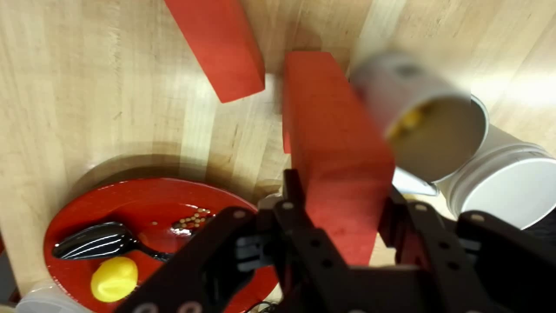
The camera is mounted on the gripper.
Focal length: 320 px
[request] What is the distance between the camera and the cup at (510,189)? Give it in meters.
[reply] 0.231 m
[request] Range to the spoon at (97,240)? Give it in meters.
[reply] 0.323 m
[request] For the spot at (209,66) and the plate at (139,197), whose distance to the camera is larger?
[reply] the plate at (139,197)
